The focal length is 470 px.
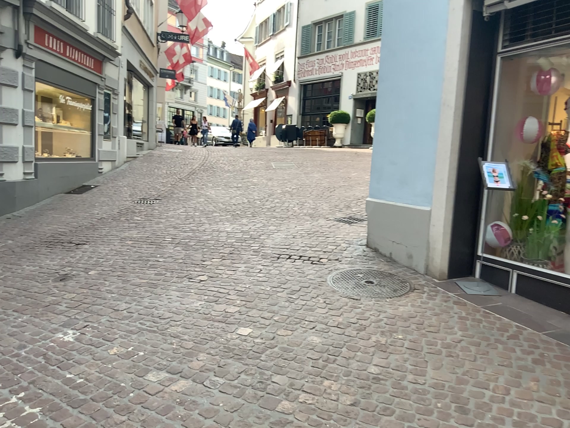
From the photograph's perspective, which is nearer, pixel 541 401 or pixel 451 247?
pixel 541 401

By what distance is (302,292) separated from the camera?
12.7 feet

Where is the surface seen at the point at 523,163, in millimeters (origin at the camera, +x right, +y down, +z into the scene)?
(2310, -489, 4477)

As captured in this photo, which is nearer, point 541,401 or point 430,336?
point 541,401

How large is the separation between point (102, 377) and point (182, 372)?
0.44 metres

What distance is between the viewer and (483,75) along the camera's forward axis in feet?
13.6

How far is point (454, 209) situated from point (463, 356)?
182 centimetres

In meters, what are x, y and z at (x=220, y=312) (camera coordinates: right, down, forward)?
(-0.44, 0.72, 3.48)

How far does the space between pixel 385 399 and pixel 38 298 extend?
292 cm

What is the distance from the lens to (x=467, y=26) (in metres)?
4.16

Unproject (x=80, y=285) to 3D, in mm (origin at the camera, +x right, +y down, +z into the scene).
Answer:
(-1769, 628, 4160)

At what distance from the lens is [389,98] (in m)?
4.83

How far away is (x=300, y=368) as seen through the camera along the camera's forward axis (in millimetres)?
2686

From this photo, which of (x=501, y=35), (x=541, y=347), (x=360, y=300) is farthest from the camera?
(x=501, y=35)

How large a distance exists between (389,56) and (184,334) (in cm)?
343

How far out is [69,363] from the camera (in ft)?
9.12

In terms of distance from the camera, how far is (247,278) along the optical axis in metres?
4.21

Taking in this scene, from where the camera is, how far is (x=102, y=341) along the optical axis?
10.0ft

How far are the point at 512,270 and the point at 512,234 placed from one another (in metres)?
0.41

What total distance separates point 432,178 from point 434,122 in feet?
1.71

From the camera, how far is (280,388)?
2.48m

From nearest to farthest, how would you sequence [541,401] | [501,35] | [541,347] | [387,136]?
[541,401]
[541,347]
[501,35]
[387,136]

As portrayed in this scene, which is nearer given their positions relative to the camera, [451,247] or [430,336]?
[430,336]
